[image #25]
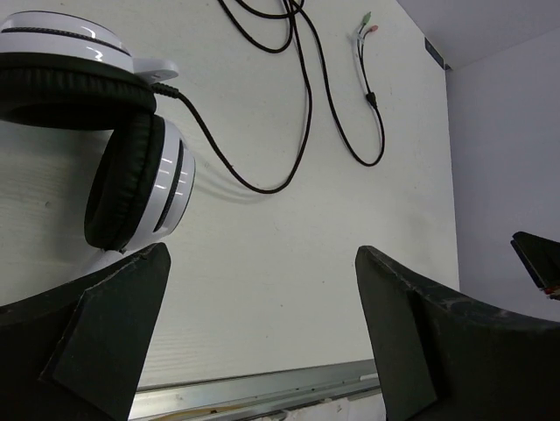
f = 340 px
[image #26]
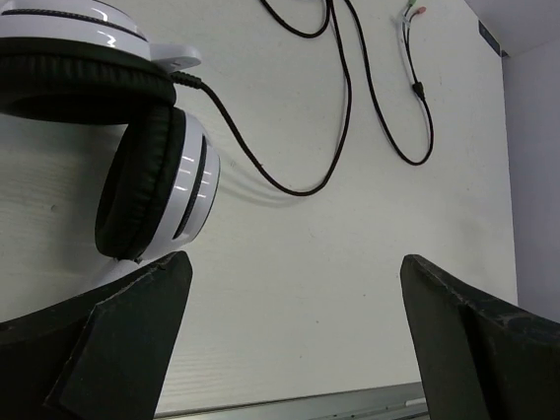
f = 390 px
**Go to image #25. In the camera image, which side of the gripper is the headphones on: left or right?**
left

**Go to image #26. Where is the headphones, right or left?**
left

